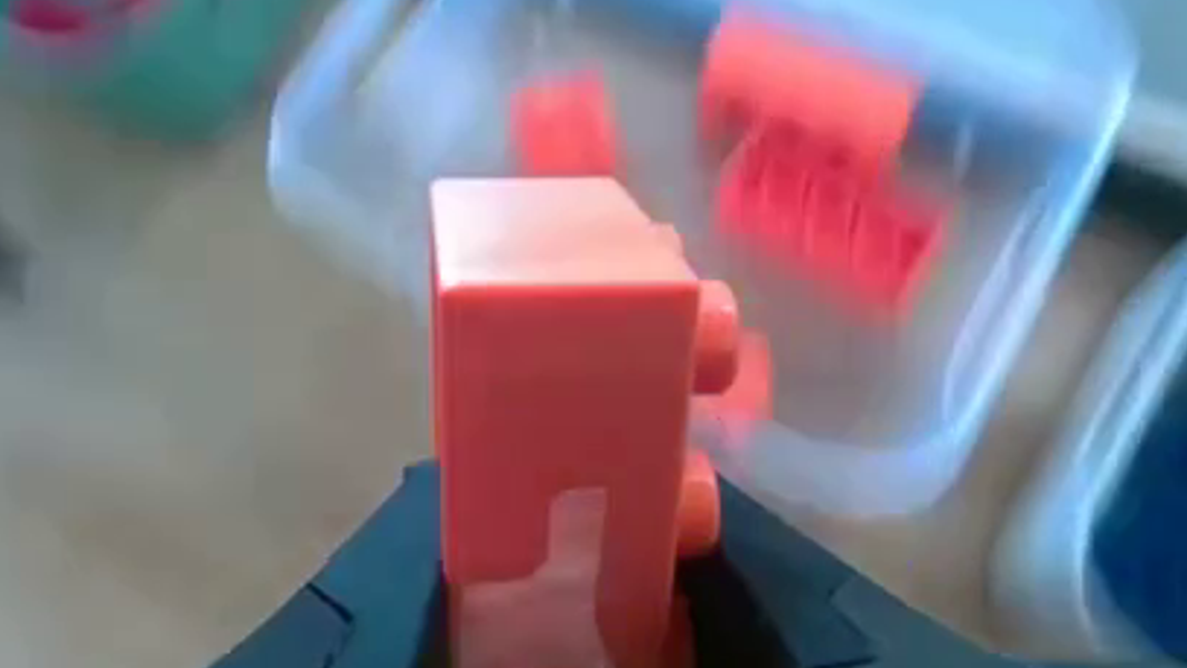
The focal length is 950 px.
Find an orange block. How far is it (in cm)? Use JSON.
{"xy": [578, 319], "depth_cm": 6.8}
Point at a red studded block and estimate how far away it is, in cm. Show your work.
Pixel: (561, 106)
Edge pixels: (511, 134), (610, 122)
Size in the image = sqrt((610 - 511)**2 + (134 - 122)**2) = 100 px
Physical size ~ 3.3 cm
Depth = focal length * physical size / size in the image = 950 * 3.3 / 100 = 31.4 cm
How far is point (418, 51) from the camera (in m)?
0.364
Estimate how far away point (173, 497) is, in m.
0.326
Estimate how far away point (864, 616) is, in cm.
6.9
